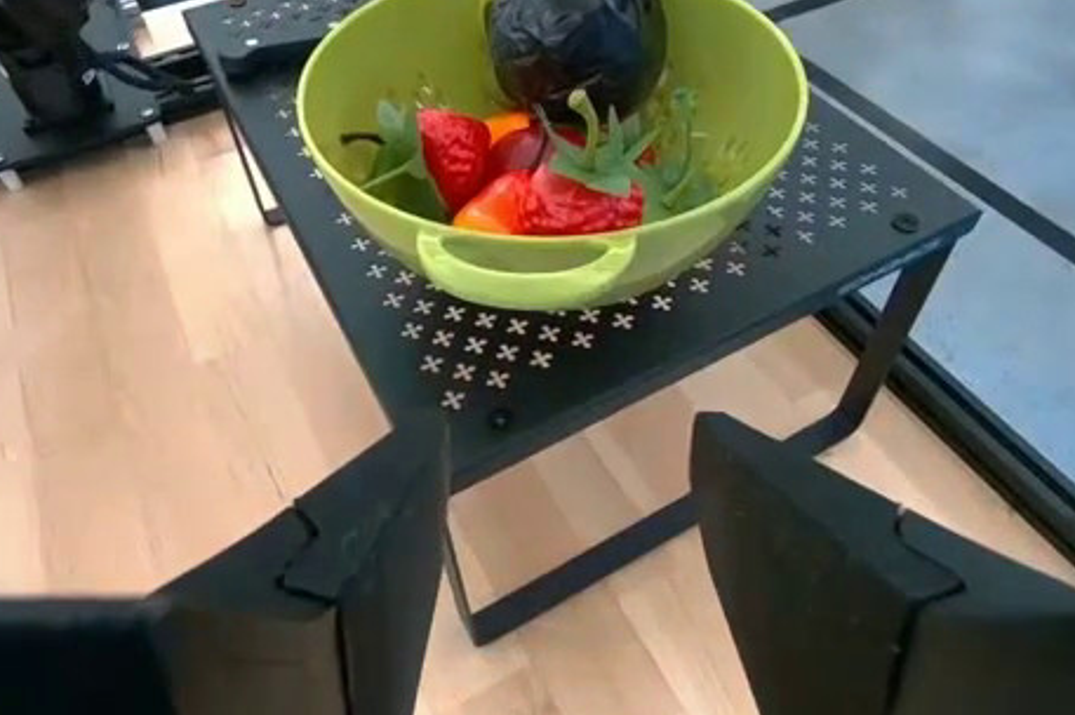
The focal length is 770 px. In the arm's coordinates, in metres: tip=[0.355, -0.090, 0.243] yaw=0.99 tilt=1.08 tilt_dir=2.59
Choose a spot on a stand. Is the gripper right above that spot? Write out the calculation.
Stand: pixel (699, 332)
Spot straight below the gripper: below the image
Gap right in the image ≈ 0.047 m
Gap up in the image ≈ 0.106 m
Image right, in the arm's axes = (cos(yaw), sin(yaw)) = (cos(0.99), sin(0.99)) = (0.549, 0.836)
Image up, in the arm's axes = (-sin(yaw), cos(yaw)) = (-0.836, 0.549)
Move = gap right * image right + gap up * image up = 0.047 * (0.549, 0.836) + 0.106 * (-0.836, 0.549) = (-0.063, 0.097) m
Target = tip + move = (0.355, -0.090) + (-0.063, 0.097) = (0.292, 0.007) m
Length of the move = sqrt((-0.063)^2 + 0.097^2) = 0.116 m
Lined up (within 0.02 m)? 0.116 >= 0.02, so no
